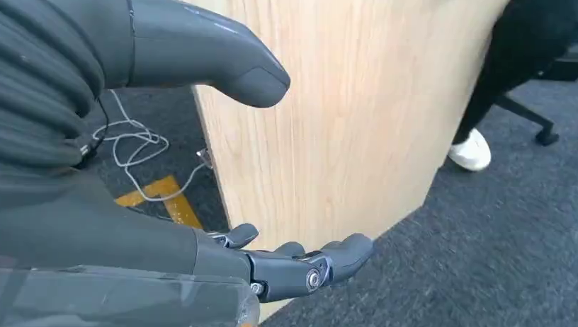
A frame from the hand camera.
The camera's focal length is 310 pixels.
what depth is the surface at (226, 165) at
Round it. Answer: About 15 inches.
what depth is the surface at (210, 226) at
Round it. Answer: About 37 inches.
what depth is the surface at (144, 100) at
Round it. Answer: About 58 inches.
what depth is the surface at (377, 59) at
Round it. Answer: About 17 inches.
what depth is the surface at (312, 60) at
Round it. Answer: About 15 inches.
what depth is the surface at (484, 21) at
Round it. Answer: About 22 inches.
